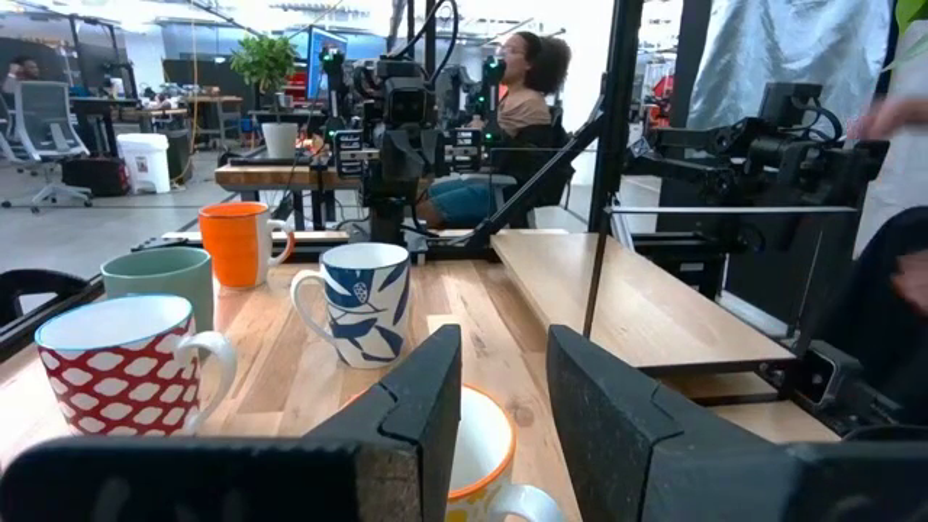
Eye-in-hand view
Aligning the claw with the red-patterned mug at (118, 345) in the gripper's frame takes 21.7 cm to the left and 8.3 cm down.
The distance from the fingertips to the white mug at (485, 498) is 10.3 cm.
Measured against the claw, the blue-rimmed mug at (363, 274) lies left.
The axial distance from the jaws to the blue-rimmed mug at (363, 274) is 29.0 cm.
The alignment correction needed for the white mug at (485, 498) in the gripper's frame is 0.3 cm to the left and 9.3 cm down.
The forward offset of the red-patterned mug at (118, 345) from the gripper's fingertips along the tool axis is 14.4 cm.
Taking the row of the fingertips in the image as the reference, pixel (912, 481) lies below it.
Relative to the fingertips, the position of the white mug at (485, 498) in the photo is lower.
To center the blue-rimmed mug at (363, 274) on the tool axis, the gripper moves 10.3 cm to the left and 9.4 cm down.
